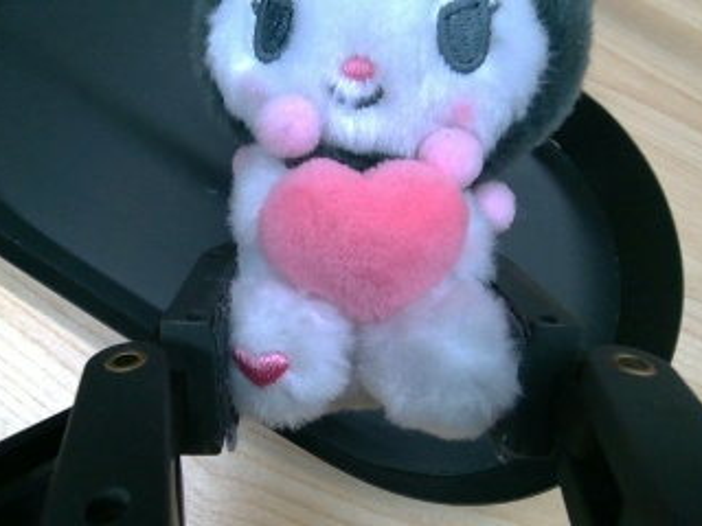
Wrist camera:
viewer distance to the spot at (x=213, y=169):
18.2 centimeters
viewer distance to the spot at (x=222, y=191):
18.1 centimeters
viewer distance to the spot at (x=38, y=134):
17.7 centimeters
viewer distance to the spot at (x=613, y=255):
19.5 centimeters
